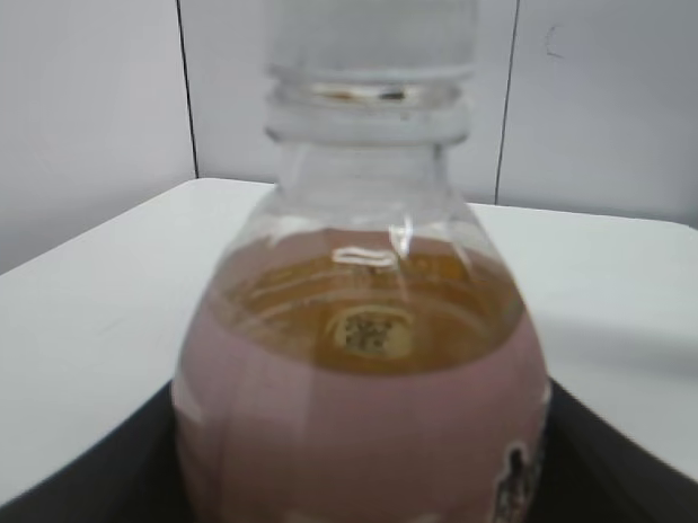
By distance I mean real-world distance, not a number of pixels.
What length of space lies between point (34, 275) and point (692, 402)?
500 millimetres

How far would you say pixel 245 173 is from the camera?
2.392 ft

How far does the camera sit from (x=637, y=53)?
0.521m

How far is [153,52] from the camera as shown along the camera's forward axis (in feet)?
2.147

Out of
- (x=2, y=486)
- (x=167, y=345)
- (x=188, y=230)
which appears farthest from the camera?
(x=188, y=230)

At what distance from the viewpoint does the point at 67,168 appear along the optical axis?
1.990ft

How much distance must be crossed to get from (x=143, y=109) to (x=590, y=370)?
0.563 m

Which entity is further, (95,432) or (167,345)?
(167,345)

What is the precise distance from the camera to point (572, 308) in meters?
0.418

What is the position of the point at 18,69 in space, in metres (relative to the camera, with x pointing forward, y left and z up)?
(0.541, 0.324, 0.189)

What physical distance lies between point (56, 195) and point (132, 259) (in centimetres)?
16.7

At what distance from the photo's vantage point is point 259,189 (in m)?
0.689

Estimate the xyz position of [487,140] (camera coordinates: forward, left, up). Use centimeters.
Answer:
(61.6, -15.4, 13.5)

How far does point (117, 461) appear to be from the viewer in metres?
0.079

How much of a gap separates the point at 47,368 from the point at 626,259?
1.511 ft

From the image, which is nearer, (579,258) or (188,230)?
(579,258)

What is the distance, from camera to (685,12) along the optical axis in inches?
19.41
